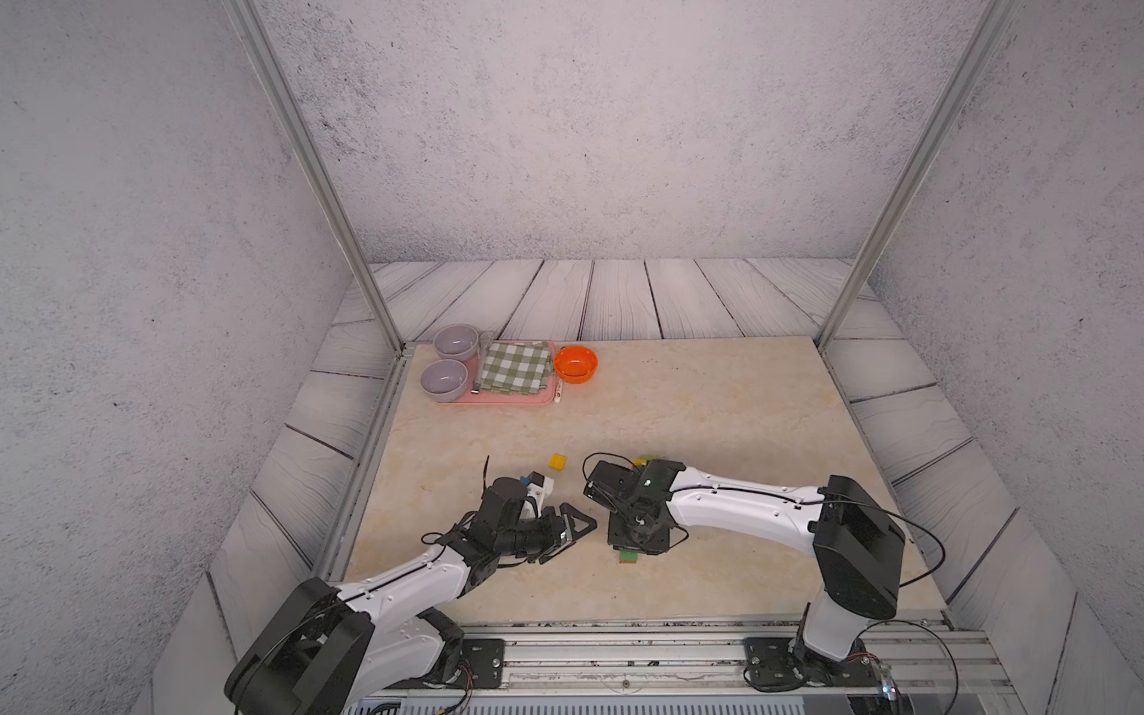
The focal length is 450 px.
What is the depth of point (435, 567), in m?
0.575
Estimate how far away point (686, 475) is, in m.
0.595
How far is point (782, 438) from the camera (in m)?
1.039
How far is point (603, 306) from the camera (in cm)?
118.3
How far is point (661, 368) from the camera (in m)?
1.184
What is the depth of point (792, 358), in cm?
121.4
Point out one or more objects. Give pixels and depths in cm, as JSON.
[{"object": "orange bowl", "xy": [574, 365], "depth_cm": 113.2}, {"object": "green checkered cloth", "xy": [524, 367], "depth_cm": 116.6}, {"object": "pink tray", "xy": [475, 395], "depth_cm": 111.6}]
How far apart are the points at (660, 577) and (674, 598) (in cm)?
4.3
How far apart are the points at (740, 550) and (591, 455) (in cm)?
39.3
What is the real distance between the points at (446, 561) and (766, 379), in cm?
89.6
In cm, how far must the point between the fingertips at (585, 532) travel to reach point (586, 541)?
7.7
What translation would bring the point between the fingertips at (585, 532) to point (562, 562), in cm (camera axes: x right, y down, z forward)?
-4.3, 7.0, 3.8
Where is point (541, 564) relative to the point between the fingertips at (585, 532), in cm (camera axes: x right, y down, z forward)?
-7.9, 5.1, -1.9
